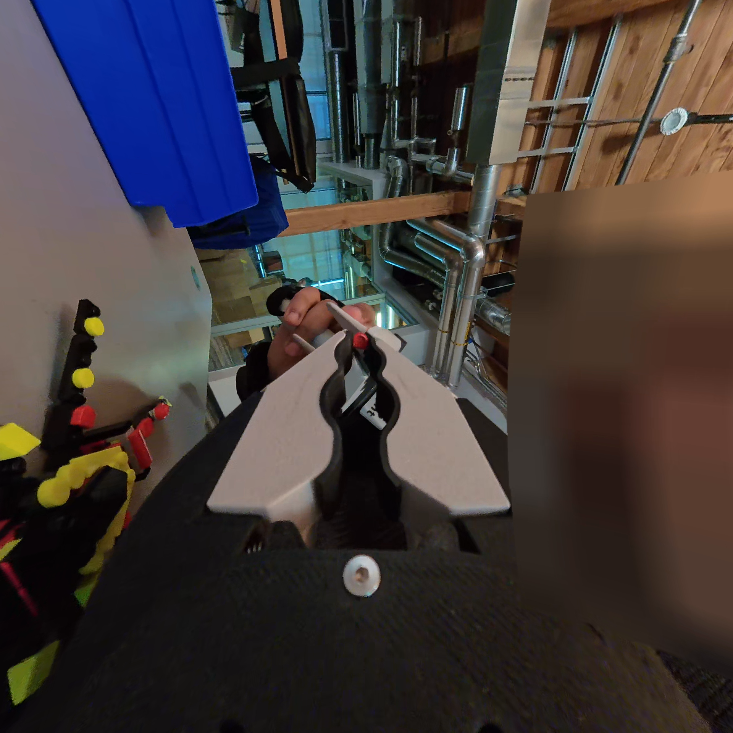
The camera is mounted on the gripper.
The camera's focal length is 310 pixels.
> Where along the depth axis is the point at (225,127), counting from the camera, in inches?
The depth is 9.2 in.
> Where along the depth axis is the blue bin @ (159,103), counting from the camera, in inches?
The depth is 8.6 in.
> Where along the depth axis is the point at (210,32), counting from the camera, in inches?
The depth is 8.0 in.
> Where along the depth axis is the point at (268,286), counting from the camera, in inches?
The depth is 175.6 in.
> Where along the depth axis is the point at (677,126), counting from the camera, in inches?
The depth is 68.4 in.
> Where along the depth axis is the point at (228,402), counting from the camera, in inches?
The depth is 135.8 in.
